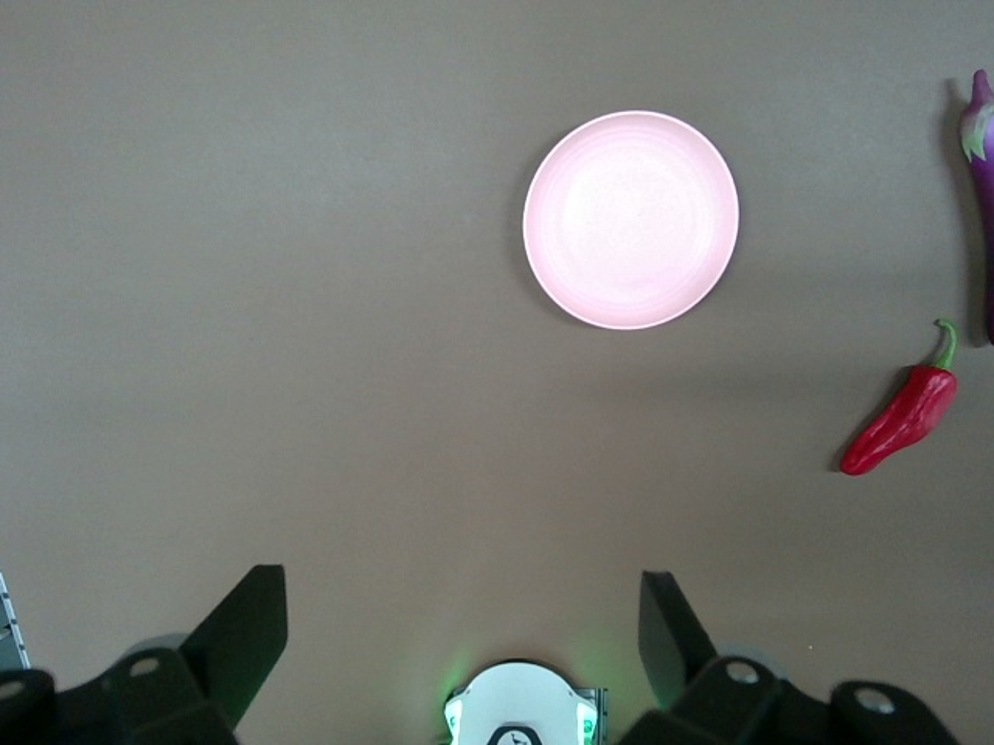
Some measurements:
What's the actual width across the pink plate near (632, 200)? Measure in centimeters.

19.6 centimeters

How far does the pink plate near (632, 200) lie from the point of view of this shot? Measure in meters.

0.570 meters

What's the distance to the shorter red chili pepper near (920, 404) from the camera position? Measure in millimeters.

579 millimeters

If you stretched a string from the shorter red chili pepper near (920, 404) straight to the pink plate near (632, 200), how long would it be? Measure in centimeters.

34.2 centimeters

